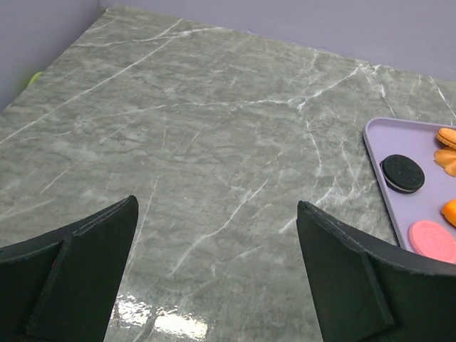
Along where the gripper points, the separation between its tips and the tray located at [388, 135] is 17.7 cm.
To reach the tray located at [388, 135], the hand has to go right.
